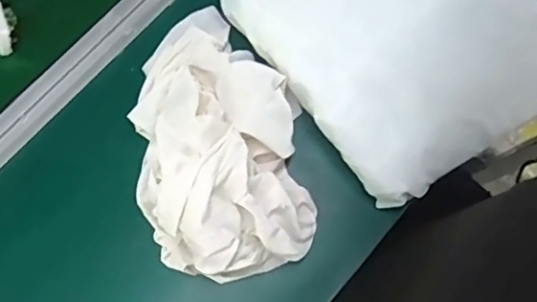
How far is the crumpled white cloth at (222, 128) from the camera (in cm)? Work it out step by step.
Endpoints: (191, 13), (240, 280)
Physical size ≈ 23.3 cm
Apparent size = √((240 − 191)² + (280 − 13)²) = 271 px
Focal length ≈ 540 px
Depth = focal length × physical size ÷ apparent size = 540 × 23.3 ÷ 271 = 46.4 cm
